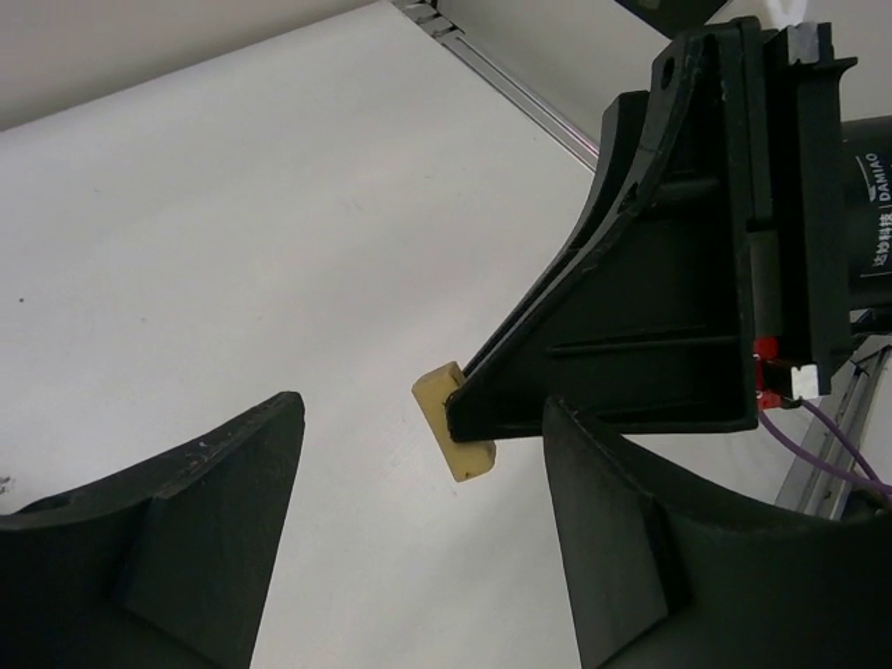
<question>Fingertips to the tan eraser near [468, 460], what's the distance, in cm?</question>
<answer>roughly 2.6 cm</answer>
